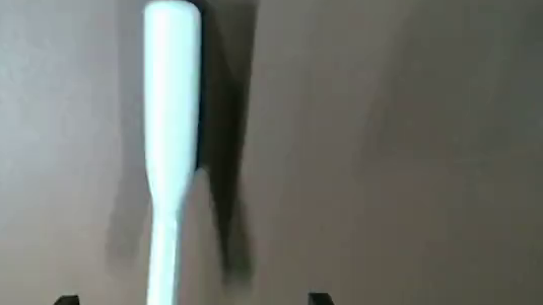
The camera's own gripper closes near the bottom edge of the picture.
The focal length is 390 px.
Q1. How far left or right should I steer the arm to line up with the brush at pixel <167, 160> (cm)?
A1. 3 centimetres left, roughly.

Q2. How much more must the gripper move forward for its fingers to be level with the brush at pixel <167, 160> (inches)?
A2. The brush at pixel <167, 160> is 6 inches ahead.

